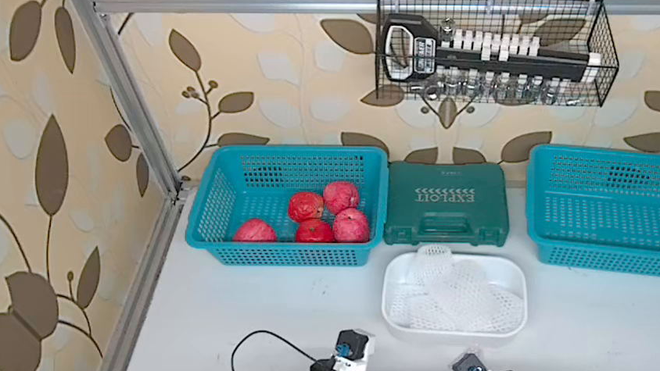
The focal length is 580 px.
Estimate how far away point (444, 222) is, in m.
1.13
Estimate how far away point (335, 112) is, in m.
1.12
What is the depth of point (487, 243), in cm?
110.7
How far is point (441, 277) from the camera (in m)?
1.01
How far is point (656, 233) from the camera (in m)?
1.15
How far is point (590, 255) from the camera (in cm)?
103.0
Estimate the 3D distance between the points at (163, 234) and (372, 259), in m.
0.47
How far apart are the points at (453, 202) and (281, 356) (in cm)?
54.7
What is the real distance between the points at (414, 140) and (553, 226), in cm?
33.2
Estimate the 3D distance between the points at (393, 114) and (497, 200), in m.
0.27
